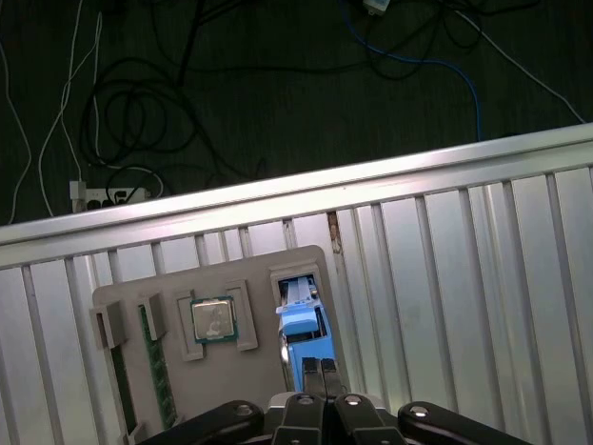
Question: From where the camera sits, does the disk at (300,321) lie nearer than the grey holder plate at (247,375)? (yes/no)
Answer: yes

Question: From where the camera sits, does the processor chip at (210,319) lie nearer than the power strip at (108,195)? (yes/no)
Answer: yes

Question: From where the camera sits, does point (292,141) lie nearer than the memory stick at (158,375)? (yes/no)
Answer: no

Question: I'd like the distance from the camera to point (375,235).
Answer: 33.9 centimeters

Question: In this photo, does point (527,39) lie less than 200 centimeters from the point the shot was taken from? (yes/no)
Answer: yes

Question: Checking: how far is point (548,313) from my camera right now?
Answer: 34.0 centimeters

